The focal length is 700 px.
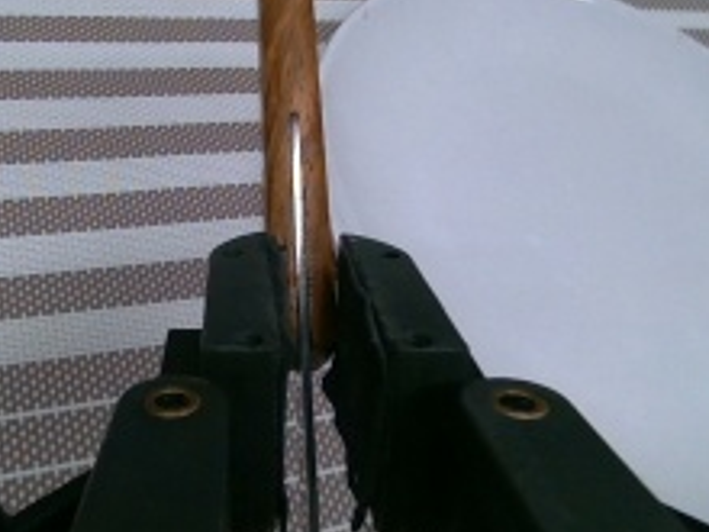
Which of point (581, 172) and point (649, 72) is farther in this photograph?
point (649, 72)

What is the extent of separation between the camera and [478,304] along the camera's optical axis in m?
0.201

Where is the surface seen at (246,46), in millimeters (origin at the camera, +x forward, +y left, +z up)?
(227, 36, 72)

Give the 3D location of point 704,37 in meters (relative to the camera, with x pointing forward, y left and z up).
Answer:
(0.331, -0.151, 0.101)

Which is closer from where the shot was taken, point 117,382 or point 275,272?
point 275,272

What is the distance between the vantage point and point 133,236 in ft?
0.578

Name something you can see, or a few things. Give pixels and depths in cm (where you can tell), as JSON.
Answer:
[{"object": "striped placemat", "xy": [49, 166], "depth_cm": 17.8}, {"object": "wooden-handled knife", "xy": [291, 69]}, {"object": "white plate", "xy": [610, 227], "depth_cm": 23.8}]

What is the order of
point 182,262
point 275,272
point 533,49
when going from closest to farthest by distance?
point 275,272, point 182,262, point 533,49

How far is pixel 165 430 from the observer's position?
6.6cm

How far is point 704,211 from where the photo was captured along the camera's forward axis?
0.258 m

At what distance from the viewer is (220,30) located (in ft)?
0.744

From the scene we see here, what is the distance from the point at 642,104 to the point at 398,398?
0.232m

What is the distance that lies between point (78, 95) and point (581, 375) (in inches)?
6.35

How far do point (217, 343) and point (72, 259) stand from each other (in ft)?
0.345

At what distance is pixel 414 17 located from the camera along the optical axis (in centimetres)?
24.2

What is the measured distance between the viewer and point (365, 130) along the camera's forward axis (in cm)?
21.2

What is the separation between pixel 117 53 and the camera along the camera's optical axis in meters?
0.206

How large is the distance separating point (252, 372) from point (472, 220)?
0.490 ft
